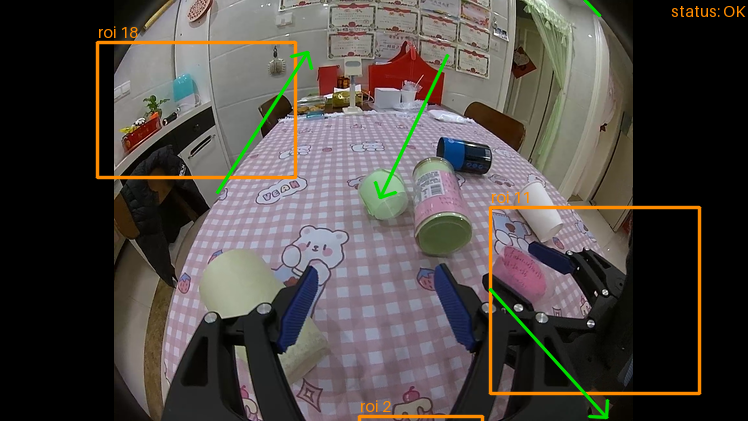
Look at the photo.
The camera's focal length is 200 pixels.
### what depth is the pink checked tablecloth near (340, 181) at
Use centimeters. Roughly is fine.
34 cm

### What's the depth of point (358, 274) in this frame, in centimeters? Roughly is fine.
21 cm

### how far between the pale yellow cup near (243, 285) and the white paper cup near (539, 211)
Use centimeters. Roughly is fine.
39 cm

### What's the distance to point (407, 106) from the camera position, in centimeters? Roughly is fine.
73 cm

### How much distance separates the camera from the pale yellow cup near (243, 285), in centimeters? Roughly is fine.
12 cm

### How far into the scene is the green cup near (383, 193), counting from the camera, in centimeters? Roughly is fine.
24 cm

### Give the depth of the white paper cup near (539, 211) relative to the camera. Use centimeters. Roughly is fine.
24 cm

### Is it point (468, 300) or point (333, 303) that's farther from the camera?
point (333, 303)

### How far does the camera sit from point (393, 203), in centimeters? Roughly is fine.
25 cm

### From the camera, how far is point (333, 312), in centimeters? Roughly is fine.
18 cm

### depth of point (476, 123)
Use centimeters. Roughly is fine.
73 cm

